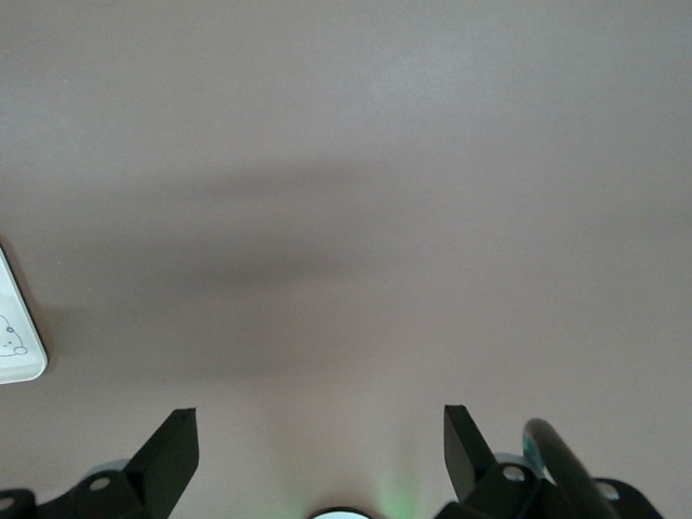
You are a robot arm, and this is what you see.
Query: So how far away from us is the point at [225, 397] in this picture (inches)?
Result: Approximately 23.9 in.
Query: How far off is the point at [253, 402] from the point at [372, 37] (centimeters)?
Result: Approximately 50.4 cm.
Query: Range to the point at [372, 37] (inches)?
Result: Approximately 17.7 in.
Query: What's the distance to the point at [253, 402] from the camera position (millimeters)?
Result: Approximately 609 mm.
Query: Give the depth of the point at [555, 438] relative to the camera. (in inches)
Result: Approximately 5.3 in.
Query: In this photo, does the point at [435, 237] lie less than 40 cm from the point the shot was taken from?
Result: No.
